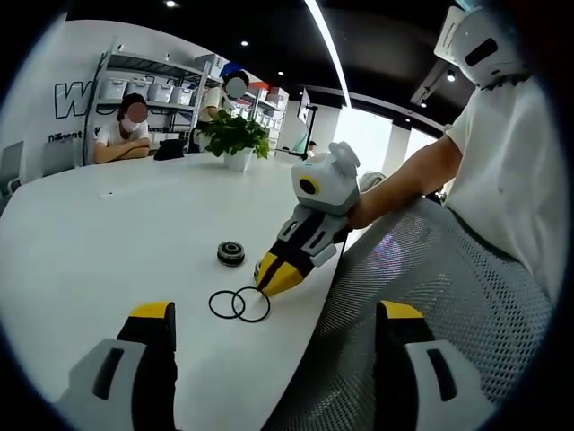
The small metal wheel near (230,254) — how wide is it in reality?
Approx. 4.1 cm.
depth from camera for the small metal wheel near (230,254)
Approx. 26.7 cm.
